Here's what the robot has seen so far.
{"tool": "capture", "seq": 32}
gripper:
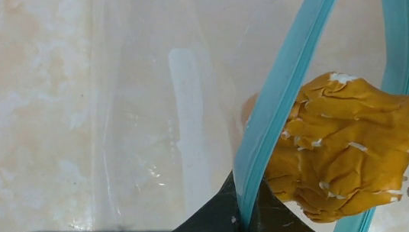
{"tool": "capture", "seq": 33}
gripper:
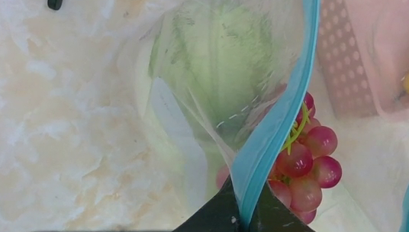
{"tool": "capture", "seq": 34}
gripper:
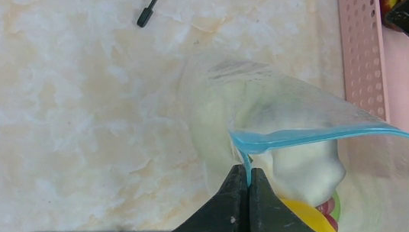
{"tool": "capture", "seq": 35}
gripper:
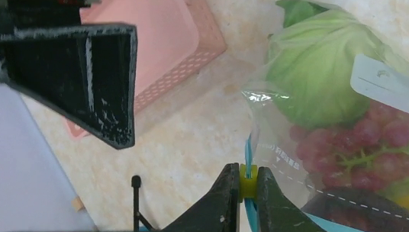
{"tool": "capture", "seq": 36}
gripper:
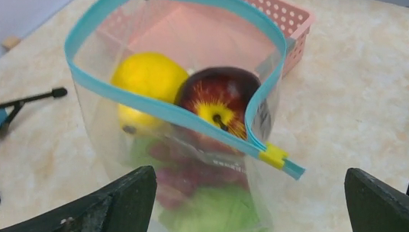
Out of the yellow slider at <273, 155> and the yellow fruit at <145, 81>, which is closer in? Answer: yellow slider
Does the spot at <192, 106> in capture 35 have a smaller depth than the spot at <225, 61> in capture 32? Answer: nope
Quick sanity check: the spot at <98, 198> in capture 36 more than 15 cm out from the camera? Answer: nope
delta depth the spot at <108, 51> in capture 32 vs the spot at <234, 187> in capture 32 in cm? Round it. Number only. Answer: 21
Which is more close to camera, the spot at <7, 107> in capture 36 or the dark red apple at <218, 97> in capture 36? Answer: dark red apple at <218, 97> in capture 36
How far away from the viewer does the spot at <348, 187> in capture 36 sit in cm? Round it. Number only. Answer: 13
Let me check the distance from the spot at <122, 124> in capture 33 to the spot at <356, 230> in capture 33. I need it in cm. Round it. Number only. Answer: 29
